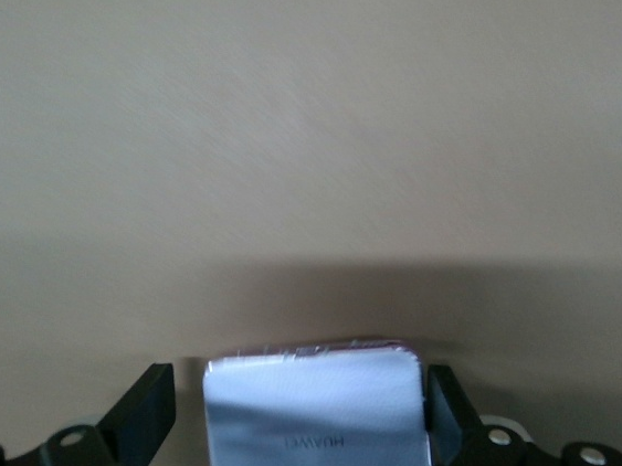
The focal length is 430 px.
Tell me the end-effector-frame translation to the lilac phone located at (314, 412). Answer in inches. right 0.2, then down 0.1, then back 1.0
